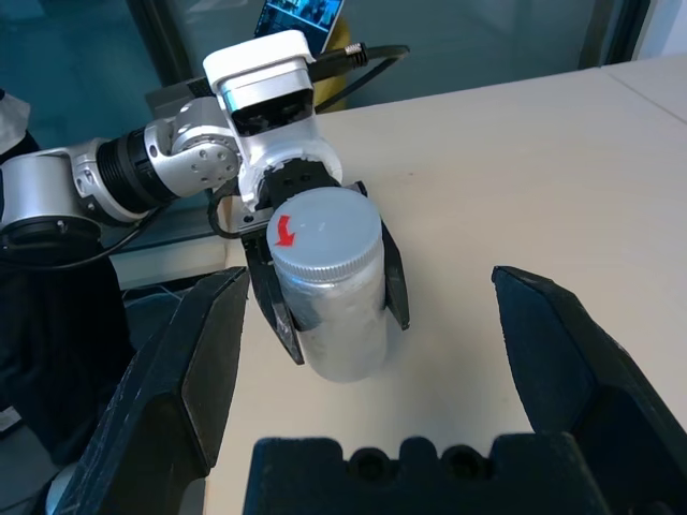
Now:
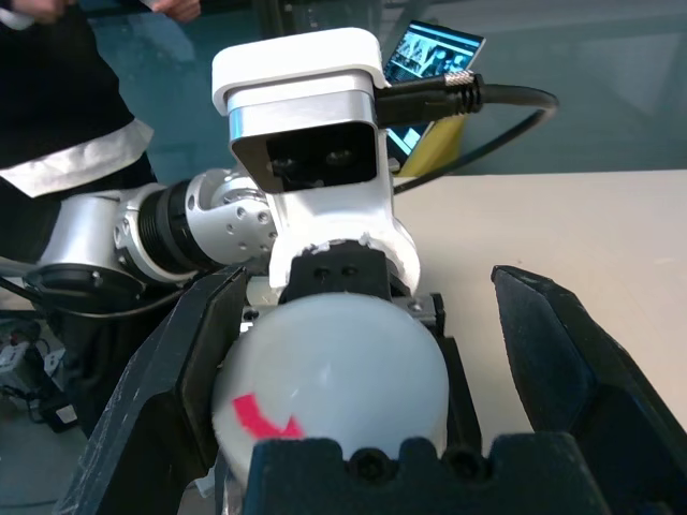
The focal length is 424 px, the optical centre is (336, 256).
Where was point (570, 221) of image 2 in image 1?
[451, 136]
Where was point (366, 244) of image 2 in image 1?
[306, 158]
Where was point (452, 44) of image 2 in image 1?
out of view
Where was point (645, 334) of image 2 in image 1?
[511, 210]
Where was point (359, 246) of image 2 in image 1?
[302, 161]
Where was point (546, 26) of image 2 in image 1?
out of view
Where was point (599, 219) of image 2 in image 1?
[473, 131]
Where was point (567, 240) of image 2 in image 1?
[450, 152]
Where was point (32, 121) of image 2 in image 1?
out of view
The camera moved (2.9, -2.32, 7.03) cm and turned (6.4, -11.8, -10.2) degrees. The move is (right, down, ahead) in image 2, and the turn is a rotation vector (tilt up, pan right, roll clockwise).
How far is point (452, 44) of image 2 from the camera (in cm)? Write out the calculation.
Match in image 1: out of view, so can't triangulate
Estimated depth ≈ 66.6 cm
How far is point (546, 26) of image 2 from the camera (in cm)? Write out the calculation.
Match in image 1: out of view, so can't triangulate
Estimated depth ≈ 97.7 cm
